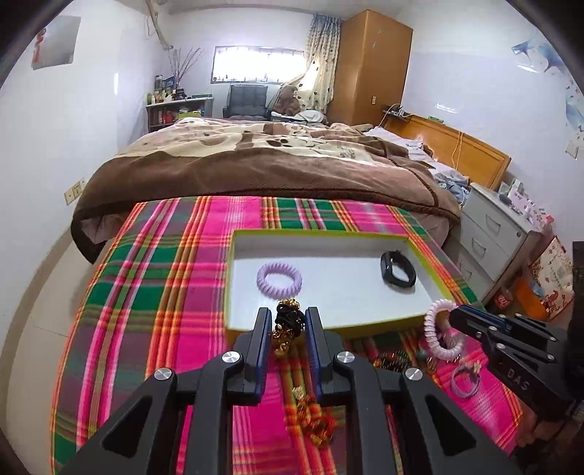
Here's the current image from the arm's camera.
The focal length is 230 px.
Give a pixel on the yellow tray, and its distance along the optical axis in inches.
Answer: column 365, row 330, 8.2 in
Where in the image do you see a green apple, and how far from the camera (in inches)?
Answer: There isn't a green apple in this view.
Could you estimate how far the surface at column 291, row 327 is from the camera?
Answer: 4.8 in
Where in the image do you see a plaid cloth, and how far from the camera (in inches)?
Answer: column 153, row 292, 9.1 in
